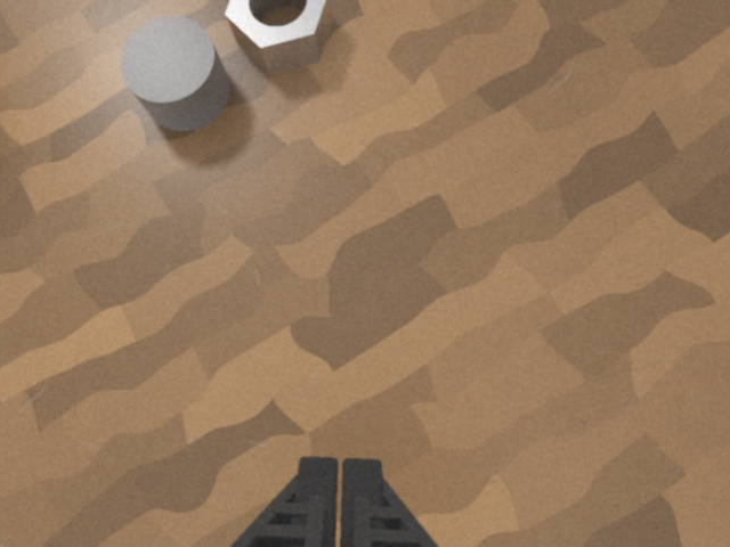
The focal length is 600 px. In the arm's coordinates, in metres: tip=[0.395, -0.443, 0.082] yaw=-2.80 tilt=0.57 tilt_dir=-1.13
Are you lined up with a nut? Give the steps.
Nut: at (281, 41)
Where the gripper would land: (360, 450)
Gap right in the picture ~ -0.029 m
Gap up in the picture ~ 0.132 m
Picture right, in the arm's axes = (cos(yaw), sin(yaw)) = (cos(-2.80), sin(-2.80)) = (-0.942, -0.335)
Picture up, in the arm's axes = (-sin(yaw), cos(yaw)) = (0.335, -0.942)
Move = gap right * picture right + gap up * picture up = -0.029 * (-0.942, -0.335) + 0.132 * (0.335, -0.942) = (0.072, -0.115) m
Goal = tip + move = (0.395, -0.443) + (0.072, -0.115) = (0.467, -0.558) m
Length of the move = sqrt(0.072**2 + (-0.115)**2) = 0.136 m
Lined up (within 0.02 m)? 0.136 >= 0.02, so no
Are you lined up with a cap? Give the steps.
Cap: at (176, 73)
Where the gripper would land: (360, 450)
Gap right in the picture ~ -0.063 m
Gap up in the picture ~ 0.119 m
Picture right, in the arm's axes = (cos(yaw), sin(yaw)) = (cos(-2.80), sin(-2.80)) = (-0.942, -0.335)
Picture up, in the arm's axes = (-sin(yaw), cos(yaw)) = (0.335, -0.942)
Move = gap right * picture right + gap up * picture up = -0.063 * (-0.942, -0.335) + 0.119 * (0.335, -0.942) = (0.099, -0.091) m
Goal = tip + move = (0.395, -0.443) + (0.099, -0.091) = (0.494, -0.534) m
Length of the move = sqrt(0.099**2 + (-0.091)**2) = 0.134 m
Lined up (within 0.02 m)? 0.134 >= 0.02, so no
